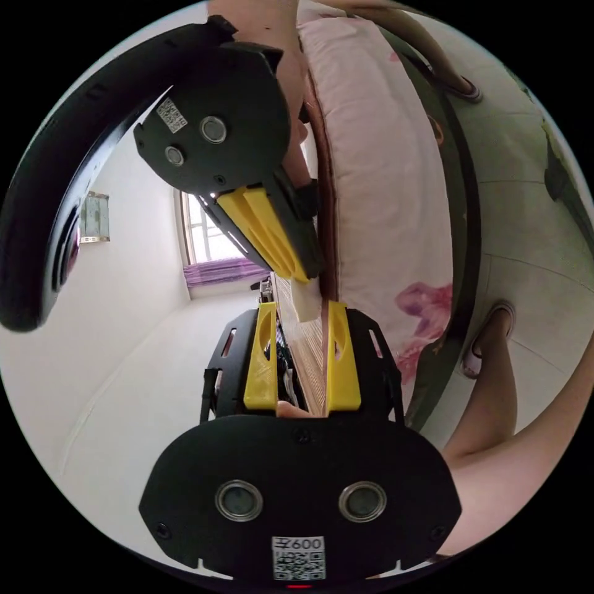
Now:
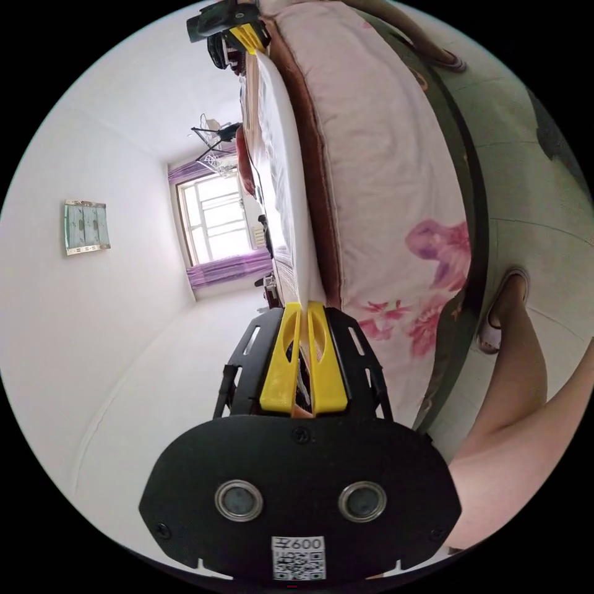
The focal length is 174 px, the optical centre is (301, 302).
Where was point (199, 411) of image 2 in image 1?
[190, 411]
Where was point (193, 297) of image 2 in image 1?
[189, 295]
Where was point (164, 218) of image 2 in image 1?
[165, 214]
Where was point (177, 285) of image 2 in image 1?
[173, 282]
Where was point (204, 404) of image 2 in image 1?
[195, 405]
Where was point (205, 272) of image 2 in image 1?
[202, 272]
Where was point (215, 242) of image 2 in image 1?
[214, 243]
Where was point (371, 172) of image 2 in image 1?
[376, 236]
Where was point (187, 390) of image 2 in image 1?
[178, 389]
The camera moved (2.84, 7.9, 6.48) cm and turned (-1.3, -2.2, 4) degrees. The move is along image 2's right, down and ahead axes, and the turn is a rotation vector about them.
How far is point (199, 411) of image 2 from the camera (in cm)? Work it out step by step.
Same point in image 1: (190, 411)
Lens distortion: too large to triangulate
Depth ≈ 163.8 cm
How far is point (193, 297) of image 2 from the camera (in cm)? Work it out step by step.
Same point in image 1: (189, 295)
Lens distortion: too large to triangulate
Depth ≈ 519.1 cm
